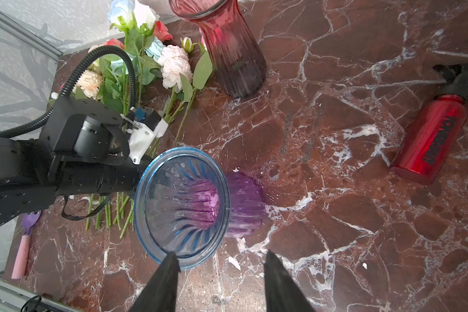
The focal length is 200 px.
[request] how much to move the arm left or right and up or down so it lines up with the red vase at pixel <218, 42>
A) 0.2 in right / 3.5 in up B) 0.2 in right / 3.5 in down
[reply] A) 0.2 in right / 3.5 in up
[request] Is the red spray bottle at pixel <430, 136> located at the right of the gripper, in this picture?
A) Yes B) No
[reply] A) Yes
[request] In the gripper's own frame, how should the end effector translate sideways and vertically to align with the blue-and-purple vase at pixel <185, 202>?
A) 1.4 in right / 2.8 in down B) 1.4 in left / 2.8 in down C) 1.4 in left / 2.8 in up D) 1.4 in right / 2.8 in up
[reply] B) 1.4 in left / 2.8 in down
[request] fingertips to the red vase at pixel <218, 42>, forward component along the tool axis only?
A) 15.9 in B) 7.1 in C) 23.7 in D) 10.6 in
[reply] D) 10.6 in
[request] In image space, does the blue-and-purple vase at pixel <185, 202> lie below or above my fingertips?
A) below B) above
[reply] B) above
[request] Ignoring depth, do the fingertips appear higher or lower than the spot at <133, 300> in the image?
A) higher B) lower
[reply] A) higher
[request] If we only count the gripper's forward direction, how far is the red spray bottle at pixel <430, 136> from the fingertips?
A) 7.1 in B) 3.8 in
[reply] A) 7.1 in
